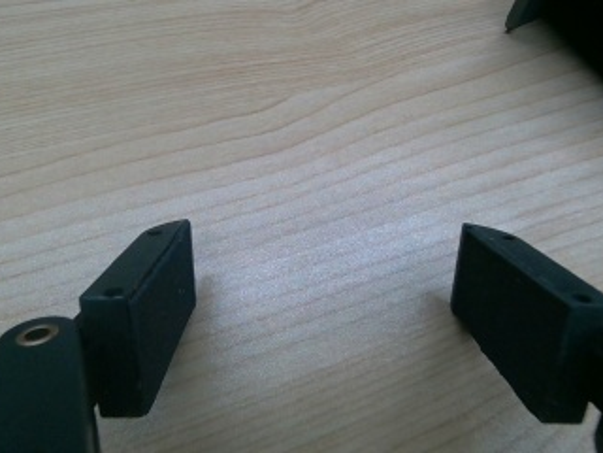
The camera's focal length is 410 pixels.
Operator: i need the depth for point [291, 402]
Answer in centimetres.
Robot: 9.7 centimetres.
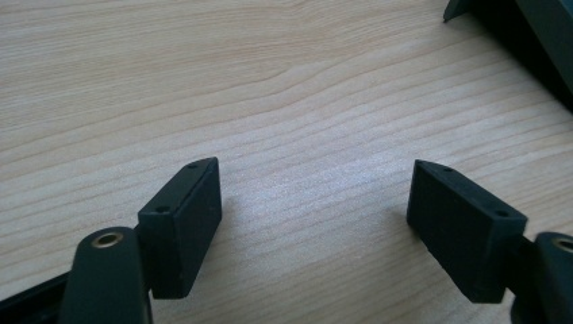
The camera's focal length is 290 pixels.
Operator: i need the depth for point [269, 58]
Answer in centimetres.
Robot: 14.8 centimetres.
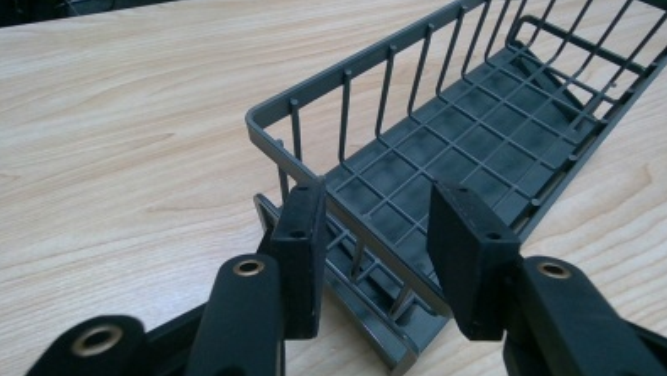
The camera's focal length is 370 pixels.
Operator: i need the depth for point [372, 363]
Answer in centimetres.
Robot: 17.7 centimetres.
